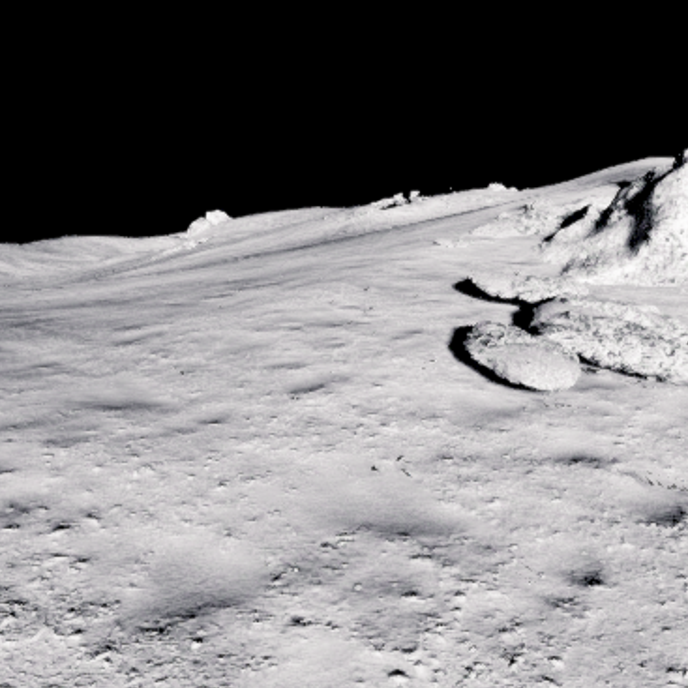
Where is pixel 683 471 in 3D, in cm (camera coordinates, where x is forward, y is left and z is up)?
(583, -336, -128)

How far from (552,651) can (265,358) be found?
20.2 ft

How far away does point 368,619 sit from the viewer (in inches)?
145

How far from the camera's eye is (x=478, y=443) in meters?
6.26

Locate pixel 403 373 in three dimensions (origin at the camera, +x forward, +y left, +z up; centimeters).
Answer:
(799, -80, -42)

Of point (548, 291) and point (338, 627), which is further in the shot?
point (548, 291)

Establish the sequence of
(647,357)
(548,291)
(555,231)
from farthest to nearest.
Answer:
(555,231) → (548,291) → (647,357)

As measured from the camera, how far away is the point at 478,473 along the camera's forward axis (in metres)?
5.64

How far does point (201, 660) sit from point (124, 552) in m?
1.28

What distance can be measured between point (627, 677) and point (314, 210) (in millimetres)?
69572

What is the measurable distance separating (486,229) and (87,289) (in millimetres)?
11993

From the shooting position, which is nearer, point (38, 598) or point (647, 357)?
point (38, 598)

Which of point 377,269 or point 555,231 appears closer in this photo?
point 377,269

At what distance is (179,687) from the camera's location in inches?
124

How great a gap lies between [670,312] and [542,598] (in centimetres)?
899

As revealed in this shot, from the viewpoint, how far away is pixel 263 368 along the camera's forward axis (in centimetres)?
848

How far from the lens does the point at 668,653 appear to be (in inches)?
137

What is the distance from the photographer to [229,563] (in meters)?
4.20

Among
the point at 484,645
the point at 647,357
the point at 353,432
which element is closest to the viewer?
the point at 484,645

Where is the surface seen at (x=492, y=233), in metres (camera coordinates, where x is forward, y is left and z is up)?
(16.64, -4.04, 2.95)

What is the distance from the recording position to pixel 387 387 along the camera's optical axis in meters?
7.57

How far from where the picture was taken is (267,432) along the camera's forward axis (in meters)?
6.37

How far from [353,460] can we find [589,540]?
88.0 inches
